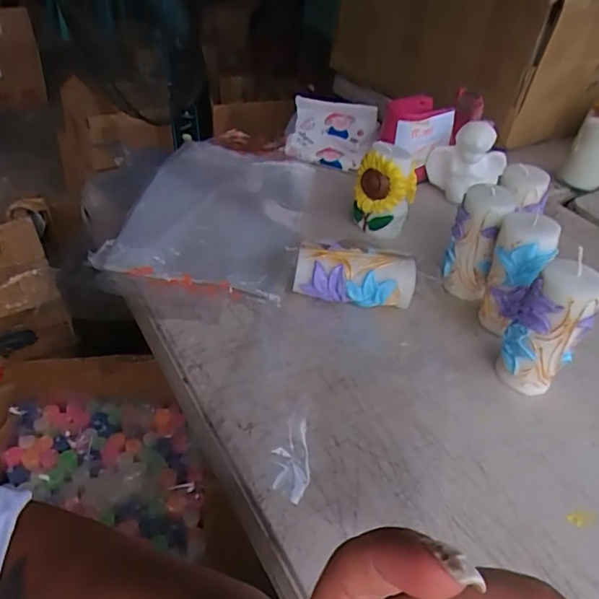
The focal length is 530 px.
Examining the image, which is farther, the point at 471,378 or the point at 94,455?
the point at 94,455

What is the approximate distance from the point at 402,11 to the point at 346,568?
100.9cm

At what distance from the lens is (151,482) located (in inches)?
28.32

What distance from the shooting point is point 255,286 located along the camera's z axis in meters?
0.497

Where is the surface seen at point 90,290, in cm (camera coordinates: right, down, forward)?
(-19.8, -0.9, 49.8)

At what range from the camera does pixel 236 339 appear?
460 millimetres

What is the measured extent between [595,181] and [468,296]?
399 mm

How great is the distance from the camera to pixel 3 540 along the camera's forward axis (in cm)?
27.8

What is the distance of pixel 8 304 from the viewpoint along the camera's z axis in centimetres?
72.2

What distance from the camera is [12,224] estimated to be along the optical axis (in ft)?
2.486

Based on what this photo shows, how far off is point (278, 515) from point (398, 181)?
0.372m

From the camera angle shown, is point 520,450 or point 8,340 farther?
point 8,340

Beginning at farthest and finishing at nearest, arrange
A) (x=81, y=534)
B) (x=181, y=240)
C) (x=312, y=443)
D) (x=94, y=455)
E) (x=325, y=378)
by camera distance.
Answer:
(x=94, y=455) → (x=181, y=240) → (x=325, y=378) → (x=312, y=443) → (x=81, y=534)

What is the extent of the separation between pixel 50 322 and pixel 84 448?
0.625 feet

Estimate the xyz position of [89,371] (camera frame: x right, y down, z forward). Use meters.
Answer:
(-0.288, 0.099, 0.723)

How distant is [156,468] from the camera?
0.727m

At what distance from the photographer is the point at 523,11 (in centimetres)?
77.5

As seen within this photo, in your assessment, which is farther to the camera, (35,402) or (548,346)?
(35,402)

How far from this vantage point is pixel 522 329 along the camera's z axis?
1.393 feet

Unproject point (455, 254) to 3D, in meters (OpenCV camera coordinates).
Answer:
(0.155, -0.045, 0.526)

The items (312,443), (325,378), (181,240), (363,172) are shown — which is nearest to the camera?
(312,443)

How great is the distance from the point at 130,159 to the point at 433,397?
48.6 centimetres

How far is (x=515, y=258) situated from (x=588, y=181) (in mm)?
432
